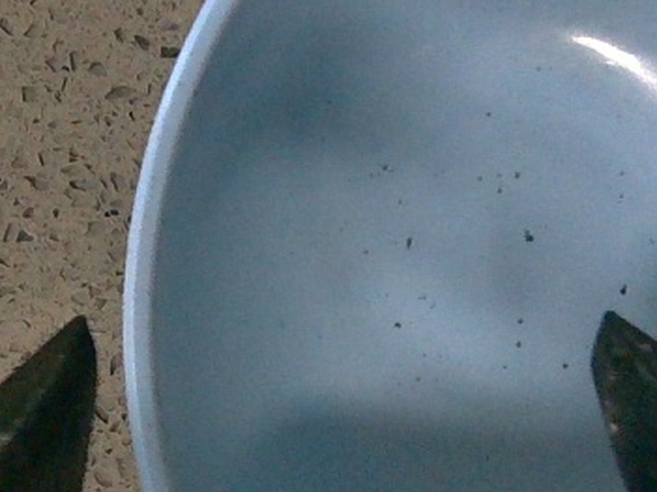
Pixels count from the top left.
- depth reading for the spot at pixel x=444, y=320: 13 cm
- camera distance the spot at pixel x=435, y=405 minus the spot at pixel x=58, y=440: 5 cm
- depth offset the spot at pixel x=540, y=131 relative to the spot at pixel x=156, y=363: 5 cm
